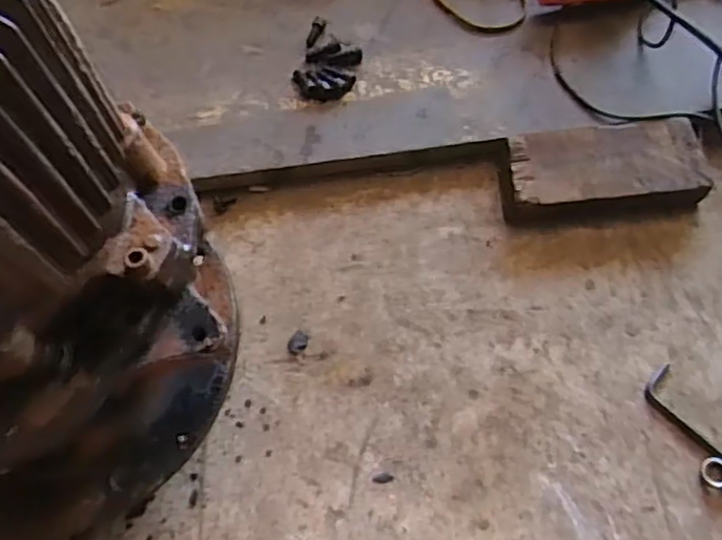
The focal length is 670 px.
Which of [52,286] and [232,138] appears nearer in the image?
[52,286]

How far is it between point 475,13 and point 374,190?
27.9cm

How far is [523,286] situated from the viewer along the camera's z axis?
71.4 centimetres

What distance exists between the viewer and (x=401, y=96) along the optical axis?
77.9 cm

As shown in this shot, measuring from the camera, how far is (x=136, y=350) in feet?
1.56

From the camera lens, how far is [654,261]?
2.401 ft

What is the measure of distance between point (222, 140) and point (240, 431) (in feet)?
1.04

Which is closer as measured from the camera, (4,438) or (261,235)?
(4,438)

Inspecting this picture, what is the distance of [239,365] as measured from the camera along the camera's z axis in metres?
0.71

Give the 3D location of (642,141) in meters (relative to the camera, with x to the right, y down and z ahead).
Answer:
(0.311, -0.142, 0.717)

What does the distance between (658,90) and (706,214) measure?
0.17 m

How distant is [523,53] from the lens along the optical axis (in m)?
0.80

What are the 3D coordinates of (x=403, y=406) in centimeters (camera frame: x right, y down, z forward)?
(4.2, 13.1, 66.2)

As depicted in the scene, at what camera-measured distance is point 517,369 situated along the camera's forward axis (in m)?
0.68

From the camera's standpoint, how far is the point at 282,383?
0.68 metres

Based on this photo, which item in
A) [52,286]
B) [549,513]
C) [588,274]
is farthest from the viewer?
[588,274]

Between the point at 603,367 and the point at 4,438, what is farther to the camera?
the point at 603,367

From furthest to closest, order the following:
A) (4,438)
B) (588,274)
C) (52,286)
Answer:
(588,274)
(4,438)
(52,286)

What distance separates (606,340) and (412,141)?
305mm

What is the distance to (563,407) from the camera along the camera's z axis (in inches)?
25.82

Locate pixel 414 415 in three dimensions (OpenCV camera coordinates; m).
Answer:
(0.052, 0.139, 0.657)

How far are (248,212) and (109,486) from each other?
328 millimetres

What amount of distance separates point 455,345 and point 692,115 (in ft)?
1.33
